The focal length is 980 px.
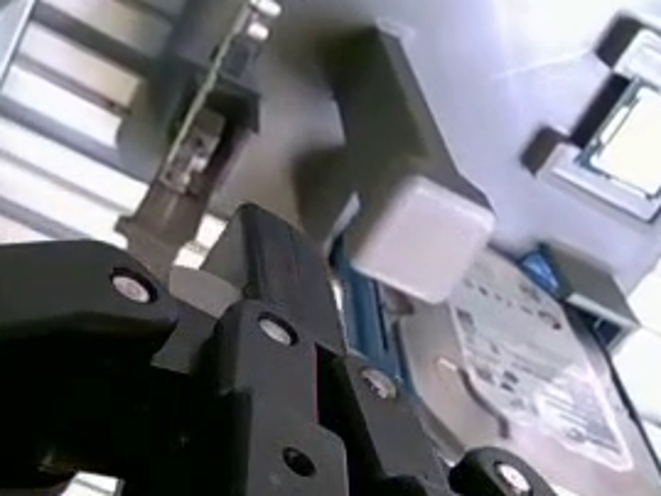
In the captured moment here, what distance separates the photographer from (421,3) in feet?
1.146

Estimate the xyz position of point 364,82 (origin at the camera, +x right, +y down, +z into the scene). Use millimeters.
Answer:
(11, -56, 334)

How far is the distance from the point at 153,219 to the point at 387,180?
6.7 cm

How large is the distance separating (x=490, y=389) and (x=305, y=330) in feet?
0.605

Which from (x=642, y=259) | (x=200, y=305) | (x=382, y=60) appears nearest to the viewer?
(x=200, y=305)

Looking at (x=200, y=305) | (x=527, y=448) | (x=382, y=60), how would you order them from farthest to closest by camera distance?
1. (x=382, y=60)
2. (x=527, y=448)
3. (x=200, y=305)

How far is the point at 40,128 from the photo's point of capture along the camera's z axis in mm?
366

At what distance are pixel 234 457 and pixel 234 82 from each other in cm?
28.3

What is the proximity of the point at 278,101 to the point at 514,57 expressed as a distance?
0.086m

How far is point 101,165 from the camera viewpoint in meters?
0.376

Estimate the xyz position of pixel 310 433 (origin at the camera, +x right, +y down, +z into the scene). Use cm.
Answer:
(-0.2, 1.9, 9.7)

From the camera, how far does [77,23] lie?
348 mm

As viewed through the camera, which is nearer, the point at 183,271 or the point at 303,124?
the point at 183,271

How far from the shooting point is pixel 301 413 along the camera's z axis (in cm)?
10.4

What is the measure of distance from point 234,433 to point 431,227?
0.152m

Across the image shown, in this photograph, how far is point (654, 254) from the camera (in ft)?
1.337

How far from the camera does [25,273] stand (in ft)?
0.334

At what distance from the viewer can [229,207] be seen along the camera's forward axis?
0.383 m

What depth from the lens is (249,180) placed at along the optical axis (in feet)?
1.236

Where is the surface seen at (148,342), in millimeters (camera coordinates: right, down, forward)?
(-21, 11, 108)

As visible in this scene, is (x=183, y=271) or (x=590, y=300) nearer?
(x=183, y=271)

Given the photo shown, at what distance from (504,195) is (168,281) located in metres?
0.276

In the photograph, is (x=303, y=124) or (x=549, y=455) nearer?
(x=549, y=455)
